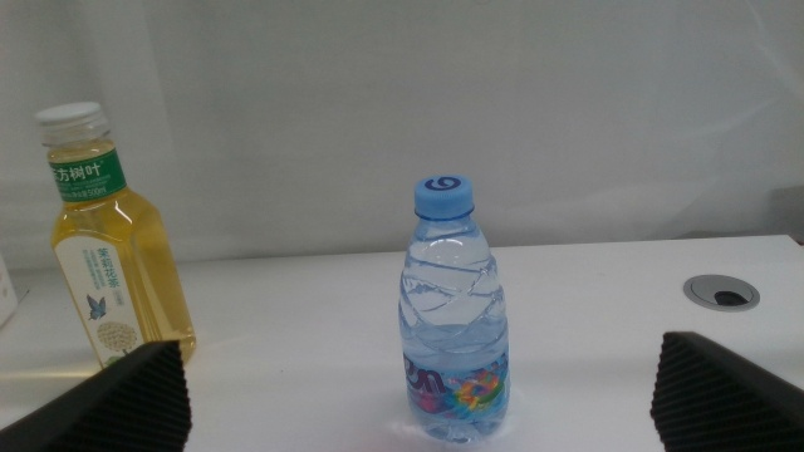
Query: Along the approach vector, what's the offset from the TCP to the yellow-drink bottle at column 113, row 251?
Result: ~24.6 cm
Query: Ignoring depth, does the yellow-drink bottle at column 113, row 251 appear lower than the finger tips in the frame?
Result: no
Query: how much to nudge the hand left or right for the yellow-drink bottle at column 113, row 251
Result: left: 19.7 cm
